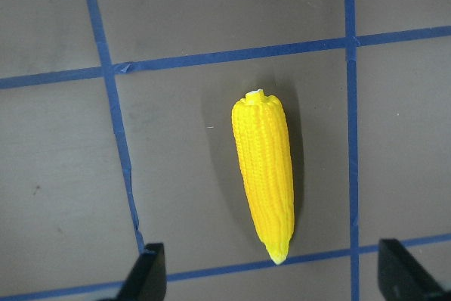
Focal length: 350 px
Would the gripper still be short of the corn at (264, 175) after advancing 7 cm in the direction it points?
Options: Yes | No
Yes
